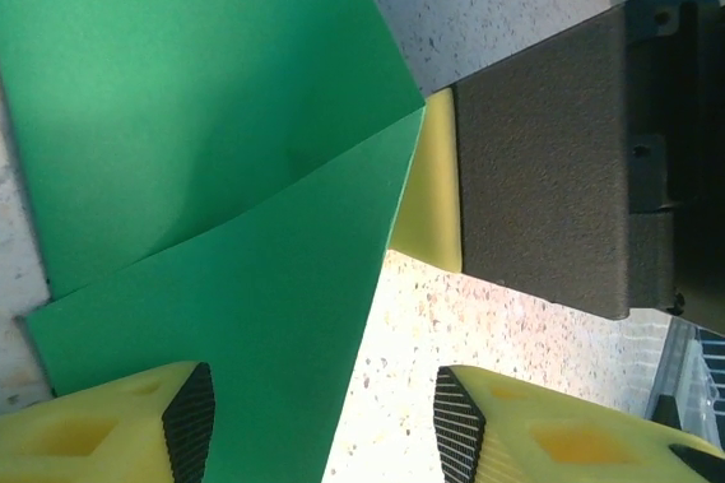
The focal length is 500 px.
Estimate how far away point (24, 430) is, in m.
0.064
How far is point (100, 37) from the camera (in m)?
0.096
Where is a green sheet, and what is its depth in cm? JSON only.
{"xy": [213, 98], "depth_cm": 10.9}
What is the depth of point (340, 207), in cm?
9.3
